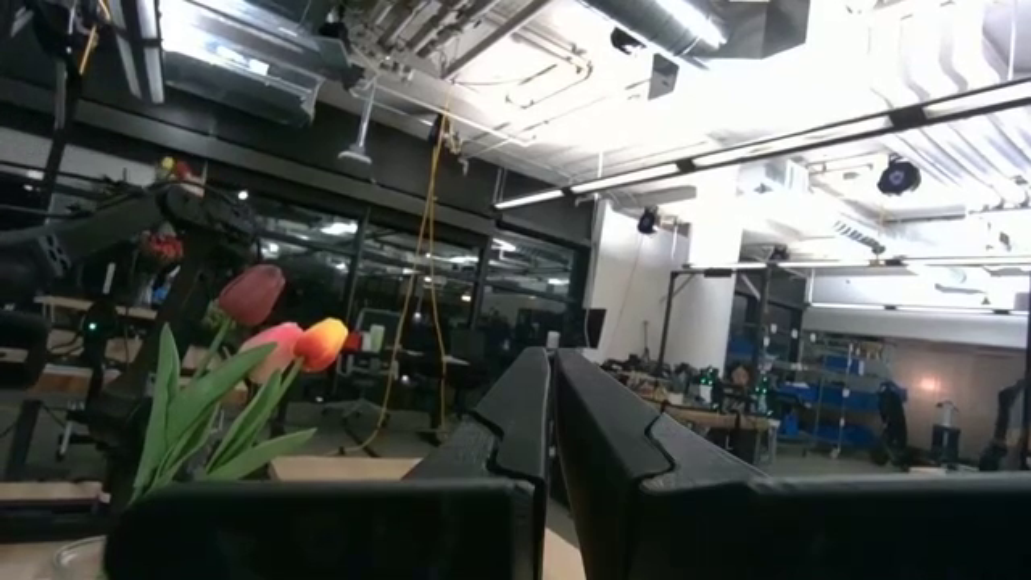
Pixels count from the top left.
Side to side, the width of the dark maroon tulip is about 46 millimetres.
